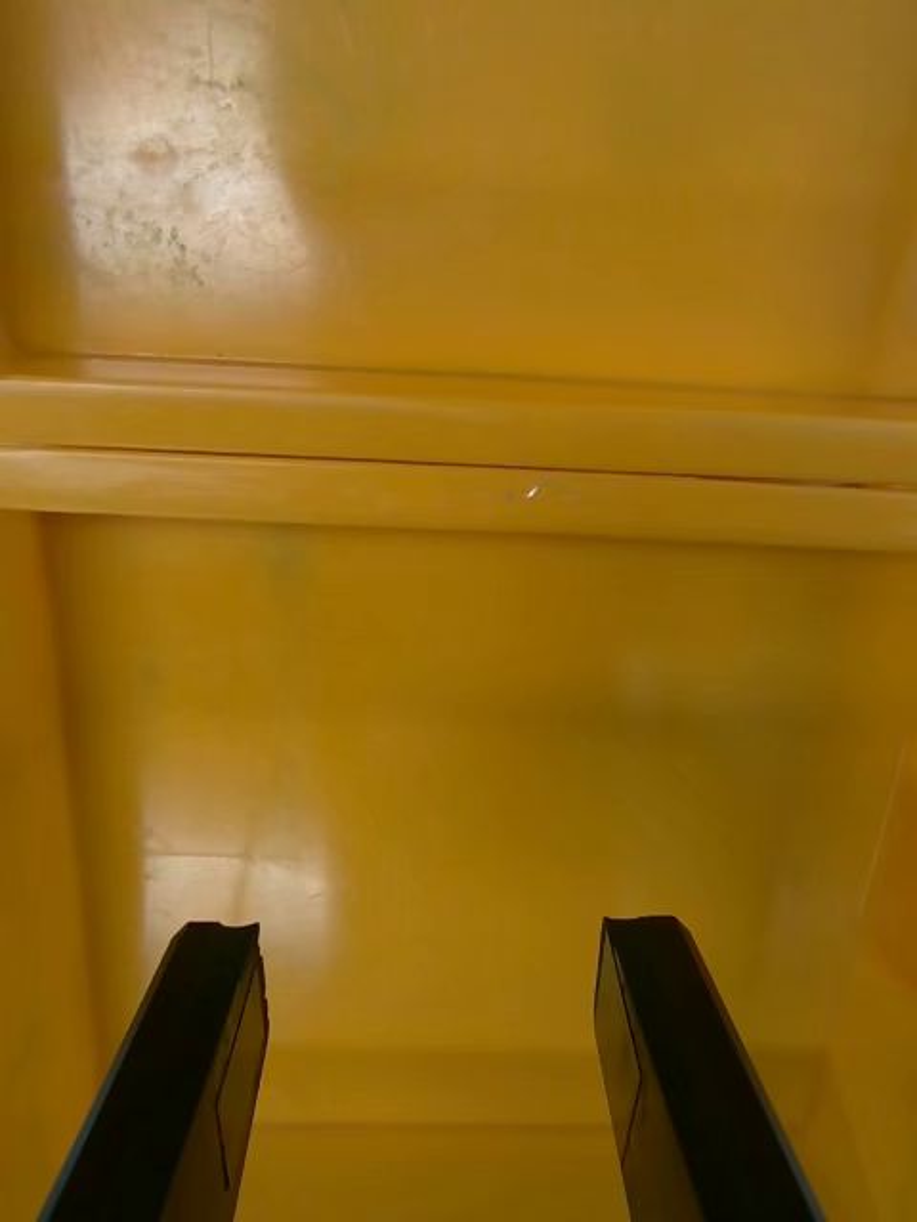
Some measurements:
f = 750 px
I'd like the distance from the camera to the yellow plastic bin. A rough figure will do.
7 inches

